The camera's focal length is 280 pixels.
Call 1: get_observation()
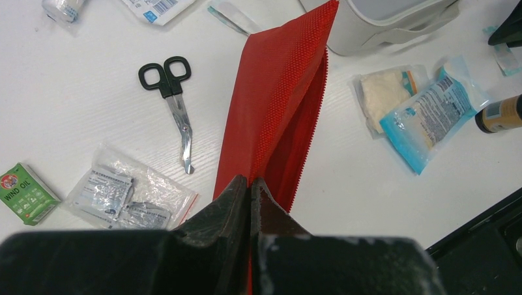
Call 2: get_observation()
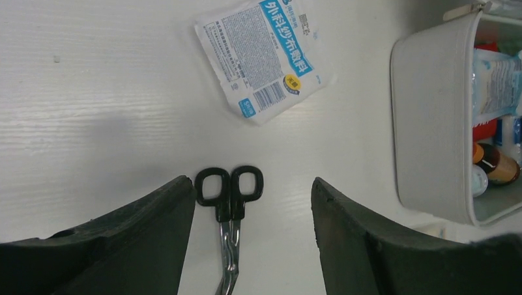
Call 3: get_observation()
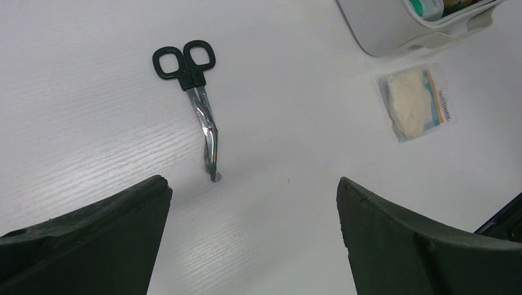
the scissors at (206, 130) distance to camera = 28.9cm
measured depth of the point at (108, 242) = 9.1cm
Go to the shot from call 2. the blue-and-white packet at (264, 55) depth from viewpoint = 24.0cm
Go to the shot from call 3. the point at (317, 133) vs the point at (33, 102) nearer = the point at (33, 102)
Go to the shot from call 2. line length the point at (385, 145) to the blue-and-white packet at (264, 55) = 19.2cm
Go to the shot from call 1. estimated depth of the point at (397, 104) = 39.6cm
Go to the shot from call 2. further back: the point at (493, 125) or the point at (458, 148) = the point at (493, 125)
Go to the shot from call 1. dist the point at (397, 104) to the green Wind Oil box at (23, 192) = 46.2cm
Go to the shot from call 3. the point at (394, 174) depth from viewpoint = 36.6cm
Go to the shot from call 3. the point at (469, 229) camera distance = 40.2cm
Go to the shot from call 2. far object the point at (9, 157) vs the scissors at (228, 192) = the scissors at (228, 192)
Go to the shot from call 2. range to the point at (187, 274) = 23.4cm
